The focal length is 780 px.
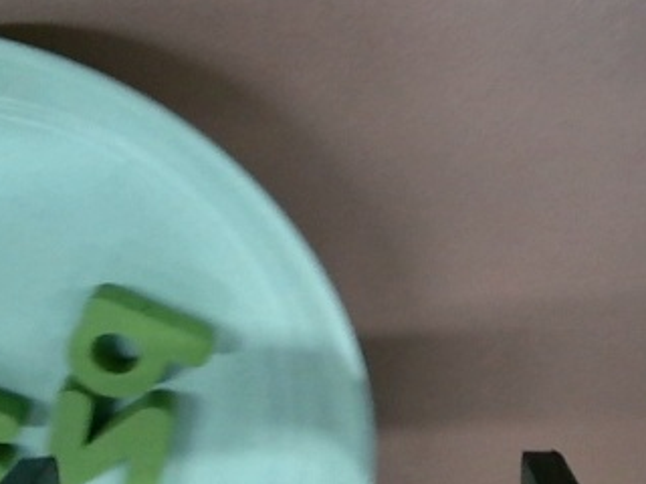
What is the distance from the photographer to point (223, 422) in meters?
0.20

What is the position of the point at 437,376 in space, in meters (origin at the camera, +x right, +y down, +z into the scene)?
(0.030, 0.035, 0.207)

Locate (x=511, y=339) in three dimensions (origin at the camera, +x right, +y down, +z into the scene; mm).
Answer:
(49, 25, 203)

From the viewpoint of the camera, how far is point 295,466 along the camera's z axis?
0.20 metres

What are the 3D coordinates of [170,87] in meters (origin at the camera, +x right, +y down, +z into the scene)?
(-0.036, -0.036, 0.182)

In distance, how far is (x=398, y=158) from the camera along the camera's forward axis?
0.614 ft

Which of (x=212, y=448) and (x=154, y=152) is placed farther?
(x=212, y=448)

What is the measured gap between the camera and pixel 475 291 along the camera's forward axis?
199mm

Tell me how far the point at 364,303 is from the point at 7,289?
0.285ft

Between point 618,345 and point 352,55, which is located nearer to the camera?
point 352,55

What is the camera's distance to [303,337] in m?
0.19

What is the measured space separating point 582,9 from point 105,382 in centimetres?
14.2

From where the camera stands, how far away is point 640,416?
8.32 inches

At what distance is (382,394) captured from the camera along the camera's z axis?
8.22 inches

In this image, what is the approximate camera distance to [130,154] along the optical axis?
17.5 cm

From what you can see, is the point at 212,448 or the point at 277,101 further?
the point at 212,448

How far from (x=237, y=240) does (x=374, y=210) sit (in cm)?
3.5

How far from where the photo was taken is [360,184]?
189 millimetres

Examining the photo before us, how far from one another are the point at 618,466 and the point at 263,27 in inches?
5.95

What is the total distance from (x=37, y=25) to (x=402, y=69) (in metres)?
0.09

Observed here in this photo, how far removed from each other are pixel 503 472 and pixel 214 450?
3.09 inches
